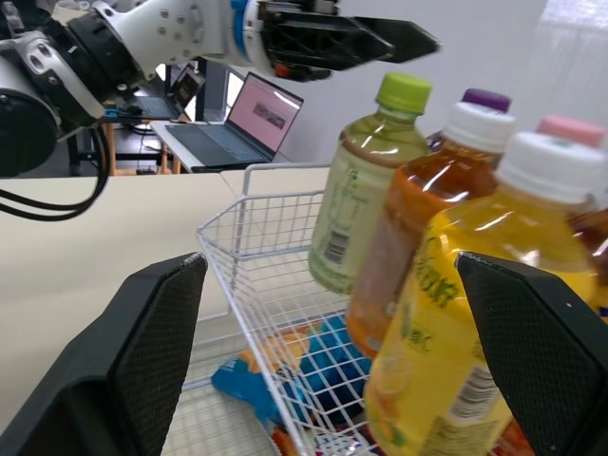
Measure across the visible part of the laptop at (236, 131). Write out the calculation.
True span ≈ 33.9 cm
Edge pixels: (196, 158), (294, 95)
Apparent span = √((294 − 196)² + (158 − 95)²) = 117 px
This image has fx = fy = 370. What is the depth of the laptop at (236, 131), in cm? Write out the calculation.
Distance from the camera = focal length × true span / apparent span = 370 × 33.9 / 117 = 107.2 cm
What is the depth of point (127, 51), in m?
0.27
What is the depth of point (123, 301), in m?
0.07
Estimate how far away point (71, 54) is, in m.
0.26
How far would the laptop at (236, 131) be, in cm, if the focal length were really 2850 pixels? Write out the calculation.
Distance from the camera = focal length × true span / apparent span = 2850 × 33.9 / 117 = 825.8 cm
